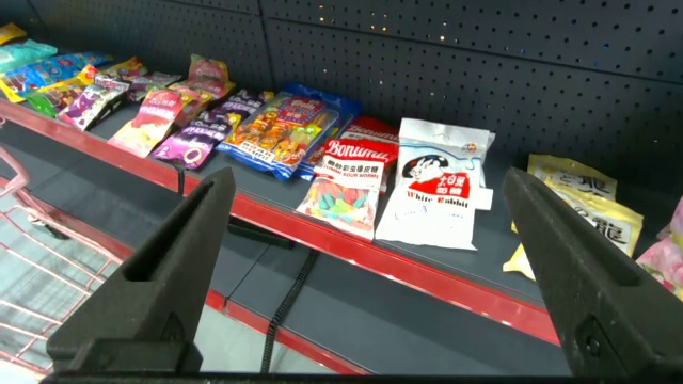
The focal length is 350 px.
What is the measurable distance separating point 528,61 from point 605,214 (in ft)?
0.834

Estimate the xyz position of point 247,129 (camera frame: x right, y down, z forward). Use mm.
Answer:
(-175, -115, 650)

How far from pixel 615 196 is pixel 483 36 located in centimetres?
34.0

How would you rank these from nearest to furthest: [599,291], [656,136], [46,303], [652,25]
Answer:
1. [599,291]
2. [652,25]
3. [656,136]
4. [46,303]

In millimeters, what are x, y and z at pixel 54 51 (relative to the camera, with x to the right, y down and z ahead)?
(-777, -379, 944)

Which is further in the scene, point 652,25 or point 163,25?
point 163,25

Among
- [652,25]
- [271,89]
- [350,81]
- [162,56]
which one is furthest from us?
[162,56]

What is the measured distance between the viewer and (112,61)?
0.948 metres

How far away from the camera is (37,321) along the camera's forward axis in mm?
973

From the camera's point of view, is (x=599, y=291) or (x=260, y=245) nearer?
(x=599, y=291)

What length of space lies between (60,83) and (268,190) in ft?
2.071

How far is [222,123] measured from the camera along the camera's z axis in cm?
70.1

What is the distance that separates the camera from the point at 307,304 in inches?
34.86

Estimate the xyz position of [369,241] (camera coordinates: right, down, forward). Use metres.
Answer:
(0.040, 0.072, 0.505)

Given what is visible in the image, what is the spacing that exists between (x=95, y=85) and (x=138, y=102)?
0.094 meters

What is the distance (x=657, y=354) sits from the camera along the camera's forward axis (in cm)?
6.3

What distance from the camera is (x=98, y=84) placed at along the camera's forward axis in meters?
0.778

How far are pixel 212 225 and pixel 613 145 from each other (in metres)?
0.669

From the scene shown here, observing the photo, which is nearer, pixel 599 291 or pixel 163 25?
pixel 599 291

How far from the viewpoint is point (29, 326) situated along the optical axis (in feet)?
3.162

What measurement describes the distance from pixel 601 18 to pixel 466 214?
0.312 metres

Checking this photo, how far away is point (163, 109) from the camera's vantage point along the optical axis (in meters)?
0.706

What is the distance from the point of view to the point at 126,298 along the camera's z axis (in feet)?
0.244
